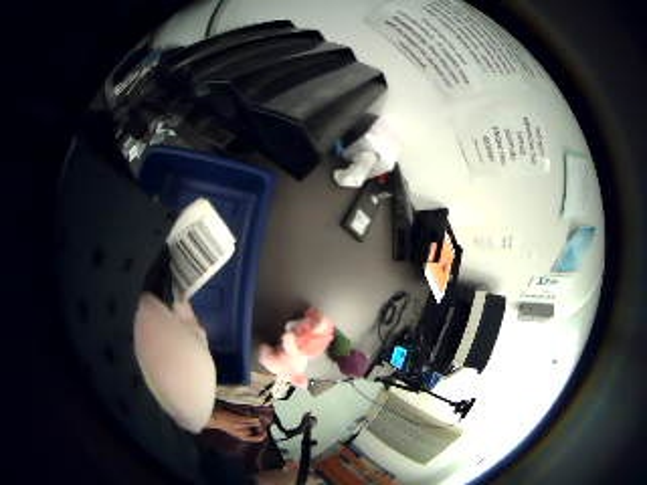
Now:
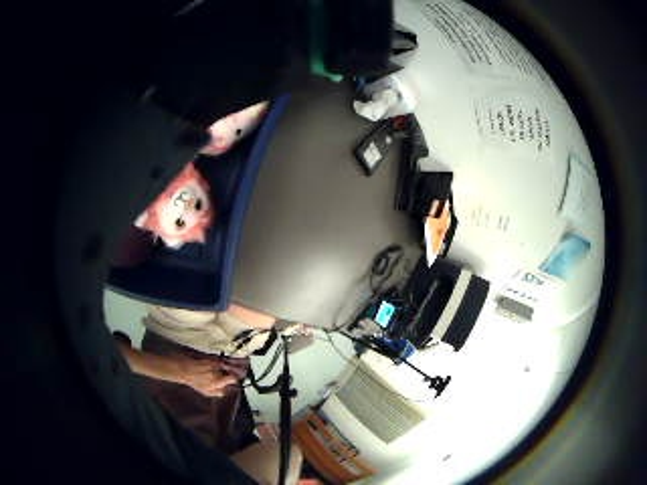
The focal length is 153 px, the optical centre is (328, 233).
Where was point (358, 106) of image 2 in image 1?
[340, 176]
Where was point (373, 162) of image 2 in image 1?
[362, 229]
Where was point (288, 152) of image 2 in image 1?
[281, 242]
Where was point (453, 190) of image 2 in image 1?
[451, 223]
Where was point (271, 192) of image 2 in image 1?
[272, 280]
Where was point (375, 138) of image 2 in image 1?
[361, 203]
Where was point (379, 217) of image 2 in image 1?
[378, 273]
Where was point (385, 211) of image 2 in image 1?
[383, 264]
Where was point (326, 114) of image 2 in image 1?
[310, 195]
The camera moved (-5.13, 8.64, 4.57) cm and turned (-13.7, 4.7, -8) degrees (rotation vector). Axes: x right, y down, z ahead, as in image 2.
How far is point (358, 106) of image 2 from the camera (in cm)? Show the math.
Same point in image 1: (340, 176)
Lens distortion: too large to triangulate
Estimated depth ≈ 32.2 cm
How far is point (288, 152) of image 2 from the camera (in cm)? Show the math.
Same point in image 1: (281, 242)
Lens distortion: too large to triangulate
Estimated depth ≈ 27.8 cm
